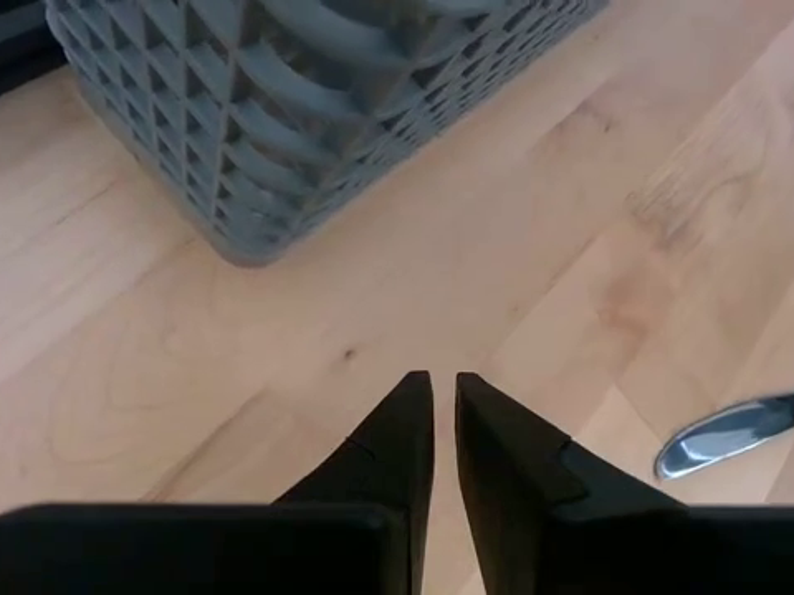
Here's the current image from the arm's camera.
If I'm the end effector, what's the offset to the knife seen at column 750, row 422 from my fingertips?
=> Right by 14.5 centimeters, then down by 7.6 centimeters, then forward by 10.9 centimeters
